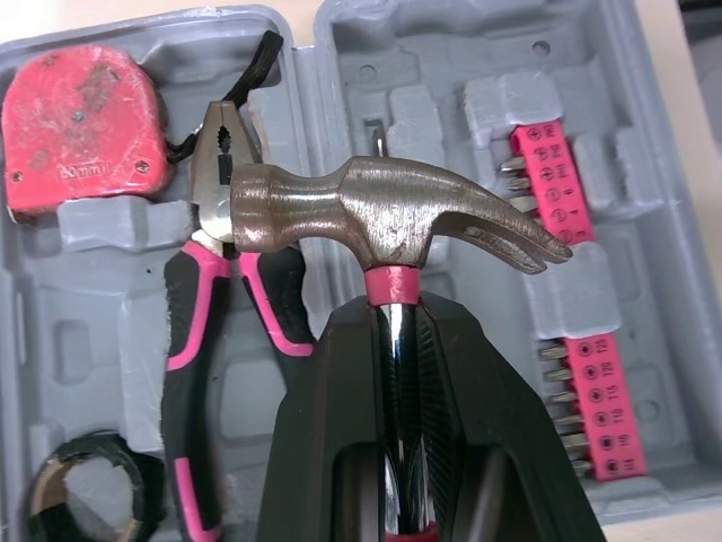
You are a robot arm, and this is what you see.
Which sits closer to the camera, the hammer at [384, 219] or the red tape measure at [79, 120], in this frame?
the hammer

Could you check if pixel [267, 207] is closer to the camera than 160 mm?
yes

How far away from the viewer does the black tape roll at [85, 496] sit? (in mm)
around 155 mm

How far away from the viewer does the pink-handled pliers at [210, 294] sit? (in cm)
around 15.4 cm

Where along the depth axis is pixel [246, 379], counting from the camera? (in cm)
around 15.9 cm

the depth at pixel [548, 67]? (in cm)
around 17.2 cm

